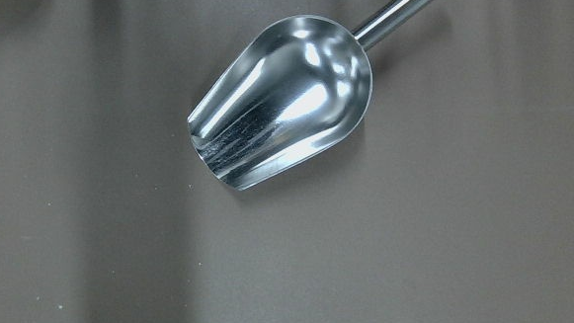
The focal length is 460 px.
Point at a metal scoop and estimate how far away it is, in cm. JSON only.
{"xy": [283, 113], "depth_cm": 34.5}
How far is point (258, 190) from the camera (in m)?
0.367
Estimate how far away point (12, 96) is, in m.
0.371
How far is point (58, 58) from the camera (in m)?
0.371
